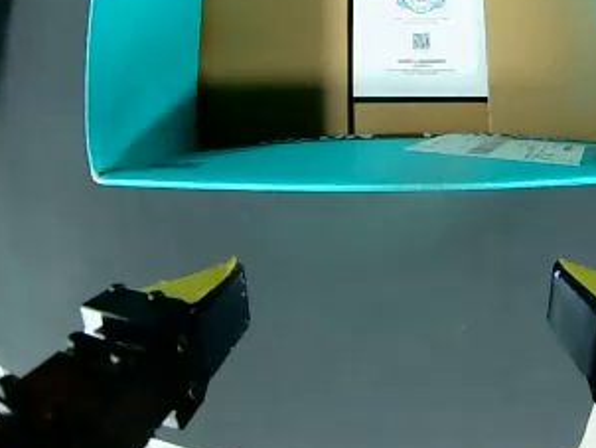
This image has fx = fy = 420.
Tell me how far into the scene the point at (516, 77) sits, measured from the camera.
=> Its depth is about 0.291 metres.
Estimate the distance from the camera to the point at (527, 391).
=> Maybe 0.370 metres.
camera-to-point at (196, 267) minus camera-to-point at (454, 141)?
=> The point at (196, 267) sits 0.122 metres further back.
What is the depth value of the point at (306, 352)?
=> Roughly 0.406 metres.
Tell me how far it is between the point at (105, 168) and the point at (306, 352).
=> Roughly 0.261 metres.
